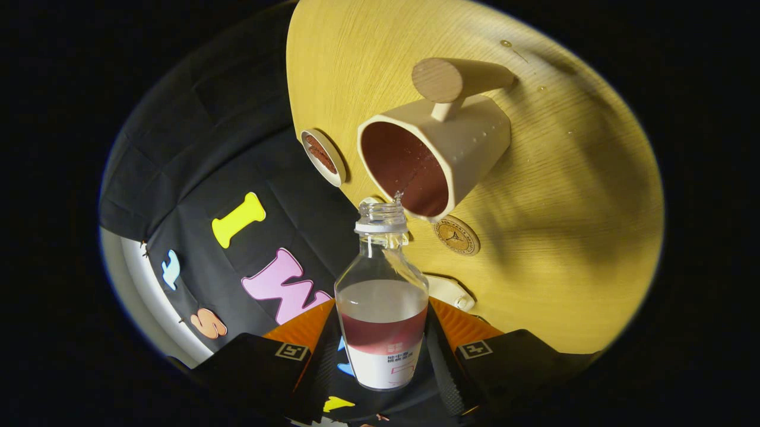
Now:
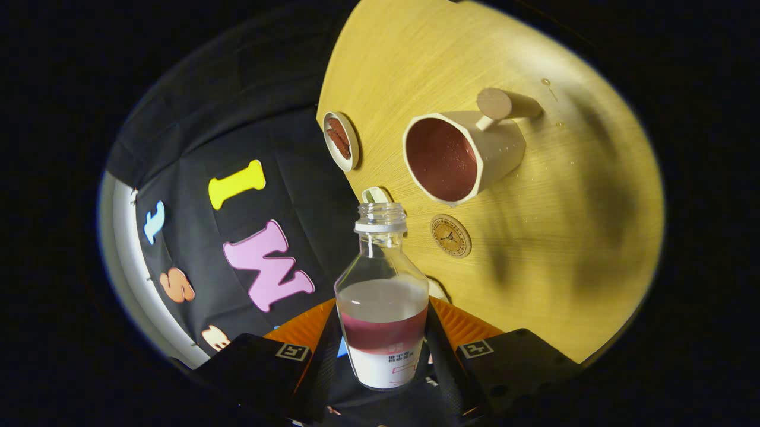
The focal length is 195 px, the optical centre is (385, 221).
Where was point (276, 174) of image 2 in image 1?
[274, 203]
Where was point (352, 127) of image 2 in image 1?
[330, 141]
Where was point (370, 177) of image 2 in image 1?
[362, 187]
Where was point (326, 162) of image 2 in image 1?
[320, 181]
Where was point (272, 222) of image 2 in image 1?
[281, 250]
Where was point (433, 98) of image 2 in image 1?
[394, 92]
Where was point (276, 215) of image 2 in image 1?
[284, 243]
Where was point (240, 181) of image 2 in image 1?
[241, 217]
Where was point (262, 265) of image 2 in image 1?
[282, 293]
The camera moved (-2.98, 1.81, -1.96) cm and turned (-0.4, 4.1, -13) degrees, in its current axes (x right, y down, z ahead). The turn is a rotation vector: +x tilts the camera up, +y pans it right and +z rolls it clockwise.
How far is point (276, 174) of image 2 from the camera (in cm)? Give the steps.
Same point in image 1: (274, 203)
Lens distortion: too large to triangulate
Estimated depth ≈ 70.8 cm
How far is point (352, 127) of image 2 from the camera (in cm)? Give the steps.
Same point in image 1: (330, 141)
Lens distortion: too large to triangulate
Estimated depth ≈ 46.4 cm
